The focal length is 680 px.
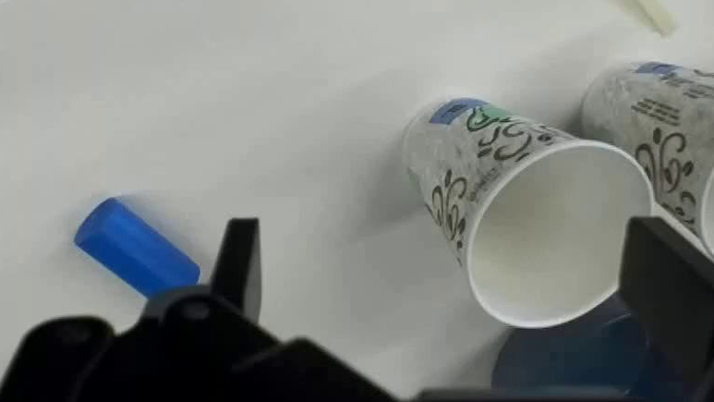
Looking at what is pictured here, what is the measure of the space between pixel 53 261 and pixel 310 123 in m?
0.15

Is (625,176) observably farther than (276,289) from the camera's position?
No

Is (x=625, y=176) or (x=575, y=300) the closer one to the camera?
(x=625, y=176)

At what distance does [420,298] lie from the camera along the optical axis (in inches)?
17.24

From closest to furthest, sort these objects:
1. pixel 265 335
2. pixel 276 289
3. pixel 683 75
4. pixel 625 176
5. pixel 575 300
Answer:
1. pixel 265 335
2. pixel 625 176
3. pixel 575 300
4. pixel 683 75
5. pixel 276 289

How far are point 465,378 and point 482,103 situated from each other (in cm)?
21.7

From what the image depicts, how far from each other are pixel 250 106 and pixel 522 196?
0.15 meters

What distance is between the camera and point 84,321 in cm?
10.9

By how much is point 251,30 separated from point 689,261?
24.2 centimetres

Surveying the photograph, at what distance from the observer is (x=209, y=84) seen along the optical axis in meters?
0.33

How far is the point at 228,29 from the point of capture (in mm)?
324

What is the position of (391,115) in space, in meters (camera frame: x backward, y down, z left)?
(-0.370, -0.047, -0.018)

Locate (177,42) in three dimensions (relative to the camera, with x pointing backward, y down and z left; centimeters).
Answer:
(-32.0, -7.7, 8.7)

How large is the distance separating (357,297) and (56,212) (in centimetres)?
18.2

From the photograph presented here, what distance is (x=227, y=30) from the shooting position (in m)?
0.32

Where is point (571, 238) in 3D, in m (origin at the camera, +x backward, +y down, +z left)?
(-0.333, 0.018, -0.102)

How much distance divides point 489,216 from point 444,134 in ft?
0.17

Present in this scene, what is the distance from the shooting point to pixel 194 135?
0.34 m

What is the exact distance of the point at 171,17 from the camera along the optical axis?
12.37 inches

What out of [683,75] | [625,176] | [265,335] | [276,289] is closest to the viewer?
[265,335]

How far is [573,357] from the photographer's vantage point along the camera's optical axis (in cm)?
42.0

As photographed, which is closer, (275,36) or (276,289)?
(275,36)

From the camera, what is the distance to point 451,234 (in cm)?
30.6
